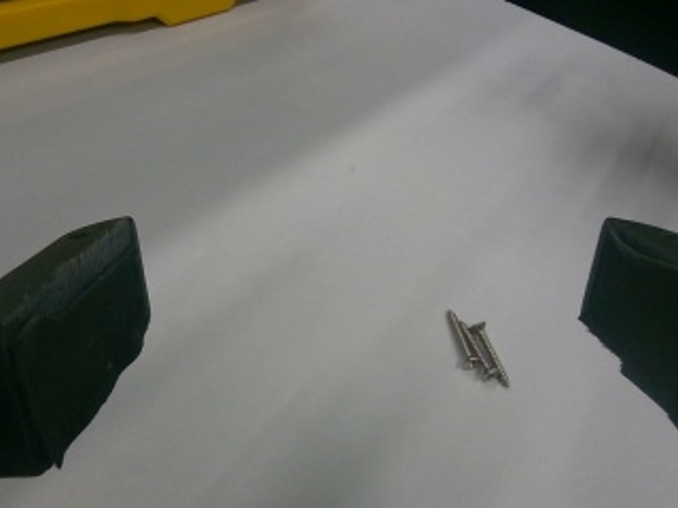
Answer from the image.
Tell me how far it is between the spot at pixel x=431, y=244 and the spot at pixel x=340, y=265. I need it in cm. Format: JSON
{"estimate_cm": 4.7}
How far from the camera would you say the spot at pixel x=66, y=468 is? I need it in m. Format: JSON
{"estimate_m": 0.122}
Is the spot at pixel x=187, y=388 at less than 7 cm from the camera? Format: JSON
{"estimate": false}
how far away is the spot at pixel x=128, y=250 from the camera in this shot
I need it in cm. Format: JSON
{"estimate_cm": 8.4}
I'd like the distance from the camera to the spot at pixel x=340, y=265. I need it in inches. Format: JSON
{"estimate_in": 7.5}
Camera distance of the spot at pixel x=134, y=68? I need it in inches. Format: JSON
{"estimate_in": 9.7}
